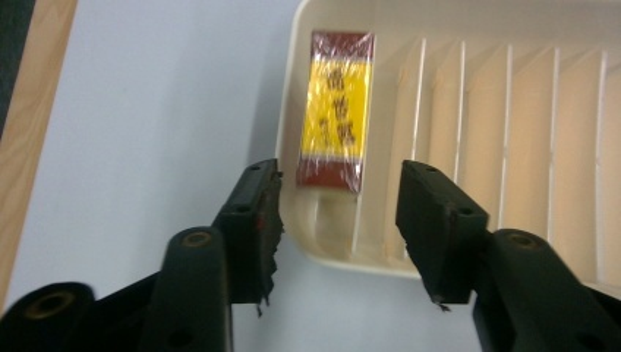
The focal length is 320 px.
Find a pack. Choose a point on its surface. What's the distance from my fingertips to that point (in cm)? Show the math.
Where the fingertips would meet: at (337, 197), depth ≈ 11.4 cm
Pack: at (336, 110), depth ≈ 11.7 cm
Forward = object depth − fingertip depth = 11.7 − 11.4 = 0.3 cm
Right of the fingertips ≈ 0.0 cm
Down from the fingertips ≈ -3.1 cm
Straight-line distance = √(forward² + right² + down²) = √(0.3² + 0.0² + (-3.1)²) = 3.1 cm
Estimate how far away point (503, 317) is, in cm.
6.4
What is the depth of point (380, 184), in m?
0.229
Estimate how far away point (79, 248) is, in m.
0.252
